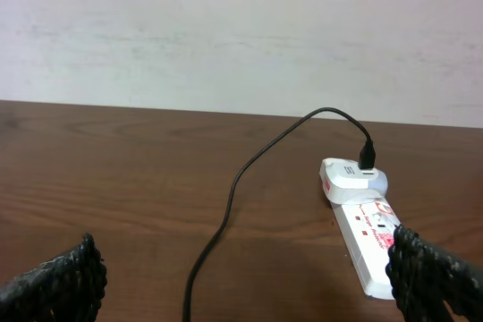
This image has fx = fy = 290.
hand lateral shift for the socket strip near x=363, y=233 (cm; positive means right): 12.7
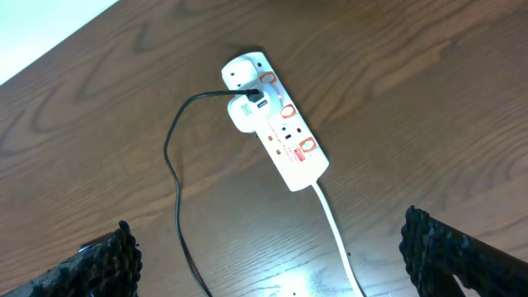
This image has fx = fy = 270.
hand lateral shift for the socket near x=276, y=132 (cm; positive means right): 1.9
